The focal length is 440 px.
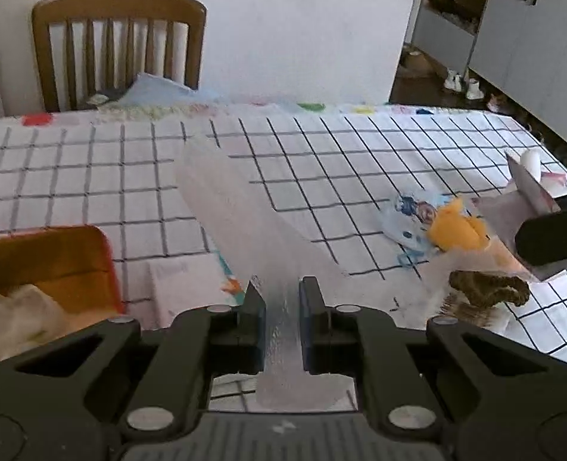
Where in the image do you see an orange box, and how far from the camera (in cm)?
[7,253], 30.1 cm

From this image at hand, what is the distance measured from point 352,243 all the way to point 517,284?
16.9 cm

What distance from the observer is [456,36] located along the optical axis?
8.584 feet

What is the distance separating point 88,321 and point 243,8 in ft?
3.523

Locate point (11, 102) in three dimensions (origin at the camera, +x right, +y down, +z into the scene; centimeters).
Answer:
(-78.1, -34.5, 106.8)

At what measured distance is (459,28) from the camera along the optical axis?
101.39 inches

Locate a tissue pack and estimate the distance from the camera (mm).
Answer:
(191, 284), 350 mm

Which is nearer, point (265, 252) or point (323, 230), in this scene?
point (265, 252)

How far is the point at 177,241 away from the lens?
411 mm

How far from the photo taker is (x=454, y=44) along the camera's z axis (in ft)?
8.716

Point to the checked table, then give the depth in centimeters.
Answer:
[60,171], 45.2 centimeters

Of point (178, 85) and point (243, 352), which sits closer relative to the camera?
point (243, 352)

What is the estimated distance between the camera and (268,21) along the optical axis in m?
1.196

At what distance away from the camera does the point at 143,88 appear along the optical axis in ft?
3.270

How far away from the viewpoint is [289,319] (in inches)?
5.66

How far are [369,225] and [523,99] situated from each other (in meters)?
2.331

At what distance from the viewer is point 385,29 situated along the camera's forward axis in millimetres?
1343

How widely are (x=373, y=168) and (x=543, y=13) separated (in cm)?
220.4

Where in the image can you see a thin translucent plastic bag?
[233, 200]

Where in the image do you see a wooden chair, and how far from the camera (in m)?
(120, 45), 1.053 m

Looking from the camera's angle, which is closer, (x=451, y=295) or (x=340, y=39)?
(x=451, y=295)

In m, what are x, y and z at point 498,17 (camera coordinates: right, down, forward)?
(1.305, -1.245, 2.240)
